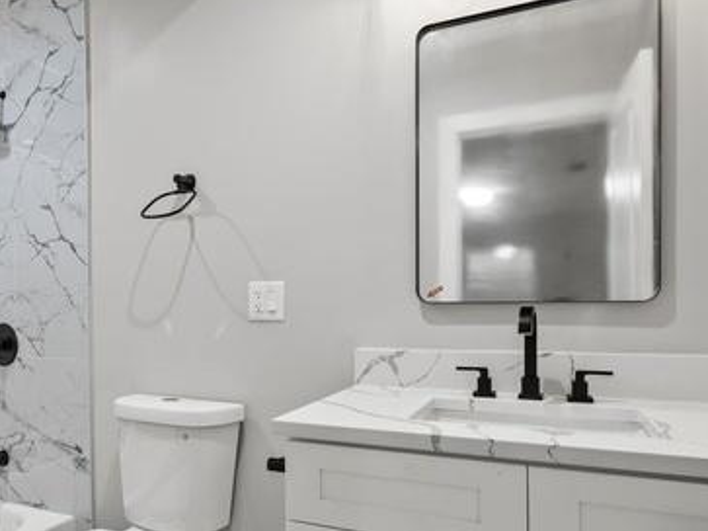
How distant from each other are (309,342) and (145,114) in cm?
98

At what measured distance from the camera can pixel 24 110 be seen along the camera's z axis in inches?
83.7

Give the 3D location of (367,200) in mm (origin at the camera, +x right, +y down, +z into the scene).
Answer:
(30, -182, 1713)

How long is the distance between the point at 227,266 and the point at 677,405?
123cm

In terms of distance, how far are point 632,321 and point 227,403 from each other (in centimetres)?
112

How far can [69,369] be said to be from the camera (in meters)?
1.97

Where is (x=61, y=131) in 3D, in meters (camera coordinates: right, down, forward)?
(-1.08, -0.49, 2.06)

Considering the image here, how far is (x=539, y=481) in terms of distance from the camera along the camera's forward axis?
1.01m

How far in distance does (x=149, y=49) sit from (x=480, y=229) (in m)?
1.27

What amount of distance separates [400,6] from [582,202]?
73cm

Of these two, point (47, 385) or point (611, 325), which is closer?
point (611, 325)

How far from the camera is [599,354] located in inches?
59.1

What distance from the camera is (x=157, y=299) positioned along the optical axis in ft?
6.24

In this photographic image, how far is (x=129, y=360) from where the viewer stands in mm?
1916

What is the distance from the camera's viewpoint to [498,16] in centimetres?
163

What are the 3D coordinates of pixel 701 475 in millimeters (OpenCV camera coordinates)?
(511, 318, 948)

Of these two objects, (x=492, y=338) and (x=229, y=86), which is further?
(x=229, y=86)

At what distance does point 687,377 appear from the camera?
4.74ft

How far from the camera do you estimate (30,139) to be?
2.11 metres

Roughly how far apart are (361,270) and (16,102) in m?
1.53

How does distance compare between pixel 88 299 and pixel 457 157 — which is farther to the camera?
pixel 88 299
